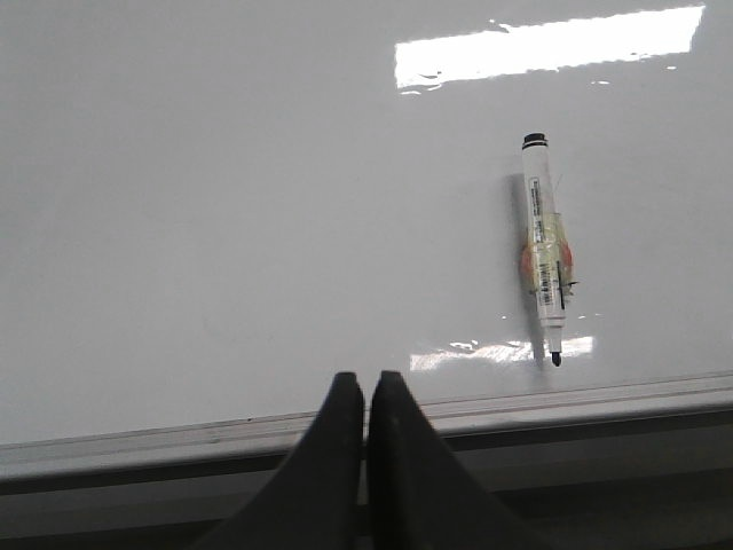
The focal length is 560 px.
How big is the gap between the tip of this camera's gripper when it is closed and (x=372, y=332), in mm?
223

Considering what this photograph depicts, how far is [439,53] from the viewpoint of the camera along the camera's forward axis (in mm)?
391

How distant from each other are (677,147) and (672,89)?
0.042 metres

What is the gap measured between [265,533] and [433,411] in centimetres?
27.7

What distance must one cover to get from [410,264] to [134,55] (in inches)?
9.52

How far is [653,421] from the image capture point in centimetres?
32.4

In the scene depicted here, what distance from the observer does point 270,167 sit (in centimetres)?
36.9

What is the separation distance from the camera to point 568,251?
34.2 cm

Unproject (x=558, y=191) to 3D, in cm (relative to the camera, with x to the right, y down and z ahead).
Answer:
(12.2, -3.8, 36.2)

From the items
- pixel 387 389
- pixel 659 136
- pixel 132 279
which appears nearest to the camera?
pixel 387 389

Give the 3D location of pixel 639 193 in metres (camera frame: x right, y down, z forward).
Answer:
(0.173, -0.038, 0.361)

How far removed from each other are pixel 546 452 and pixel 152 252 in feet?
0.873

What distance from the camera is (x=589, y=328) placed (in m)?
0.340

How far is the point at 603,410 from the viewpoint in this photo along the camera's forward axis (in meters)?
0.324

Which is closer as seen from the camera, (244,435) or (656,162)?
(244,435)

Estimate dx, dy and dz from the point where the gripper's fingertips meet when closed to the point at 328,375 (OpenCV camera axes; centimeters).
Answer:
(-2.3, 3.9, 21.6)

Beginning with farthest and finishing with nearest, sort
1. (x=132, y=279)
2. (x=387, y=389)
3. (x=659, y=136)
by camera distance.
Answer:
(x=659, y=136) > (x=132, y=279) > (x=387, y=389)

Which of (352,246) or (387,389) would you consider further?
(352,246)

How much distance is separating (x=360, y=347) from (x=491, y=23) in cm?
24.3

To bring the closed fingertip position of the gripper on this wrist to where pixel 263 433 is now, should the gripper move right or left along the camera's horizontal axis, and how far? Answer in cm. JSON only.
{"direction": "left", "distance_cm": 5.8}

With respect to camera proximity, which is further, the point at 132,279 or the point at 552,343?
the point at 132,279

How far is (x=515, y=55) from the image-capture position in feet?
1.278

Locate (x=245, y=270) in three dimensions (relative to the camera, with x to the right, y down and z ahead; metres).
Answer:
(-0.075, 0.012, 0.349)

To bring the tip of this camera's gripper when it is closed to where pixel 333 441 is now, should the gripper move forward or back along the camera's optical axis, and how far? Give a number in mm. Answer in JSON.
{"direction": "back", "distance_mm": 32}

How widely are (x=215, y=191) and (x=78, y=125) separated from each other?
10.7 cm

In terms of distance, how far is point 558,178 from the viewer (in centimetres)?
36.4

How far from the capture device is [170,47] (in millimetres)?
397
